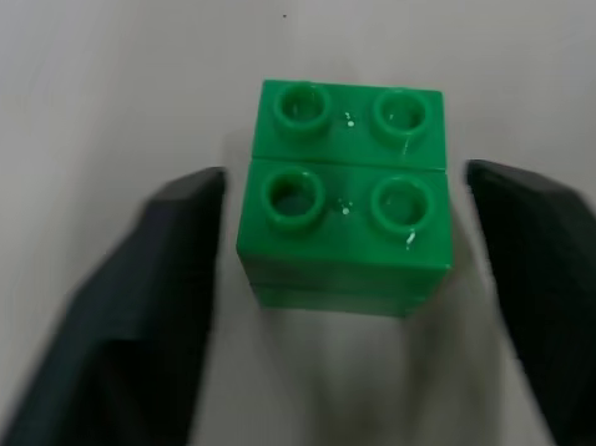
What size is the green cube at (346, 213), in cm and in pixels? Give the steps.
Actual span ~ 4.5 cm
Edges: (340, 309), (354, 87)
Span in pixels = sqrt((354 - 340)**2 + (309 - 87)**2) = 222 px
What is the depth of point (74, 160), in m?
0.125
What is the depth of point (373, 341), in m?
0.103
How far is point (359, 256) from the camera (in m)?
0.079
